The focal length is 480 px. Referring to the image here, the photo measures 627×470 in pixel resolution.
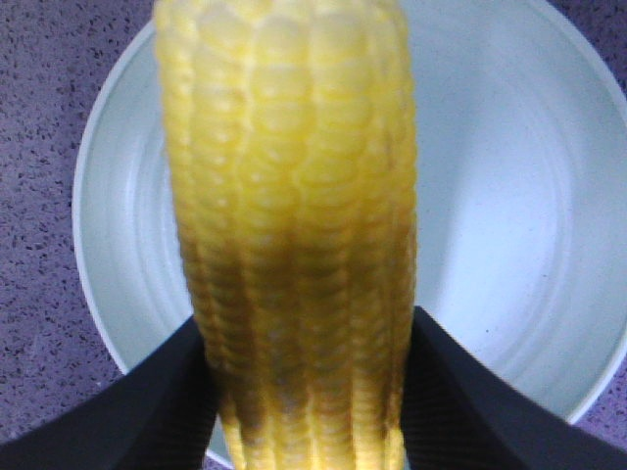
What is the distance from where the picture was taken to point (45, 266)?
0.727 feet

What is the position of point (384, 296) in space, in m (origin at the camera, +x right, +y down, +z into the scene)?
(0.012, 0.014, 0.085)

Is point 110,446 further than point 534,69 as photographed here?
No

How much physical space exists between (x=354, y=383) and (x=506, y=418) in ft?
0.09

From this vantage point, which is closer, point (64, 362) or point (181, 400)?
point (181, 400)

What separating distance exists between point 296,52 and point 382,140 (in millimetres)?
18

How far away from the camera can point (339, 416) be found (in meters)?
0.09

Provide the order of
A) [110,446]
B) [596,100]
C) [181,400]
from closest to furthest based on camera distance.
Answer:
[110,446] < [181,400] < [596,100]

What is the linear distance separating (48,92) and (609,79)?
208 millimetres

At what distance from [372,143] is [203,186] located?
2.6 centimetres

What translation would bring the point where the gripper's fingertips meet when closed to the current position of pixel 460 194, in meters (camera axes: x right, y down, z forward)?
(0.054, -0.039, 0.059)

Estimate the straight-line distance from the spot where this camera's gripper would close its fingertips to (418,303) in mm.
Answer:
82

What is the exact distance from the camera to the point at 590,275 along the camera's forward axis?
167 mm

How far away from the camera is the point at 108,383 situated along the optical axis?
0.745ft

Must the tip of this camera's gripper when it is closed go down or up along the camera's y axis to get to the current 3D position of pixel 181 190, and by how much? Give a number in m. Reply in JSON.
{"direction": "up", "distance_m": 0.035}

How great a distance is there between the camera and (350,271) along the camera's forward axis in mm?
79

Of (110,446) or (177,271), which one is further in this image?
(177,271)

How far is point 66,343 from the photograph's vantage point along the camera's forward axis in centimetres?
22.8

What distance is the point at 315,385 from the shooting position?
0.09m

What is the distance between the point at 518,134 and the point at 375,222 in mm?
115

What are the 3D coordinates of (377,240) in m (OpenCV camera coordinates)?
(0.010, 0.003, 0.079)

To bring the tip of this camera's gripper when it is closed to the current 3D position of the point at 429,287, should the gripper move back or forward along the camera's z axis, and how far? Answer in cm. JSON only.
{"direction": "forward", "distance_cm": 6.8}

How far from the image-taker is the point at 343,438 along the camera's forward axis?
0.10m

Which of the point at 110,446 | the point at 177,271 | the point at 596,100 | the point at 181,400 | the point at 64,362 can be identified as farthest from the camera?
the point at 64,362

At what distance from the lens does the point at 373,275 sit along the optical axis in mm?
81

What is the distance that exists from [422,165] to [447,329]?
65mm

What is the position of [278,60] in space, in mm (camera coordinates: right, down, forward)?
(-5, -22, 66)
